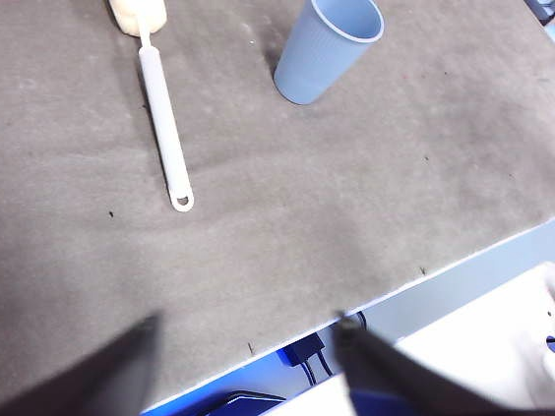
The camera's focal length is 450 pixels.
**I need the distance from the fingertips to the cup brush at (163, 108). Tell me briefly.**
Close to 327 millimetres.

